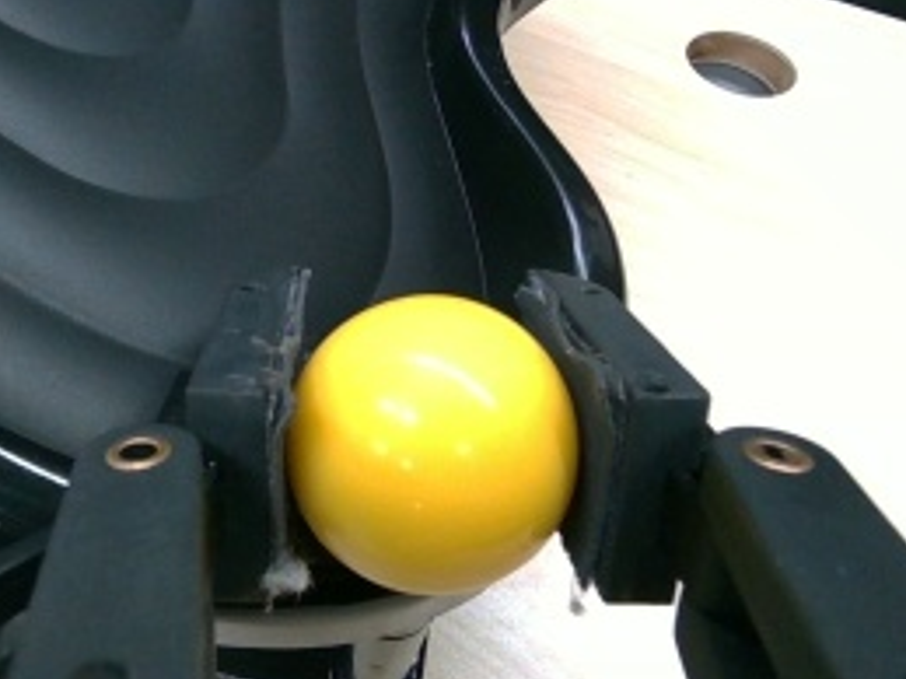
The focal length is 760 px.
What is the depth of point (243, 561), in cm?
7.5
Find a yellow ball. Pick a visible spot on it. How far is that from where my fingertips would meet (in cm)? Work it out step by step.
Where the fingertips would meet: at (405, 330), depth ≈ 11.2 cm
Yellow ball: at (432, 442), depth ≈ 7.7 cm
Forward = object depth − fingertip depth = 7.7 − 11.2 = -3.5 cm
Right of the fingertips ≈ 0.0 cm
Down from the fingertips ≈ 0.9 cm
Distance = √(forward² + right² + down²) = √((-3.5)² + 0.0² + 0.9²) = 3.6 cm
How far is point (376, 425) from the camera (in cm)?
7.9
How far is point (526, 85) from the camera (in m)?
0.338
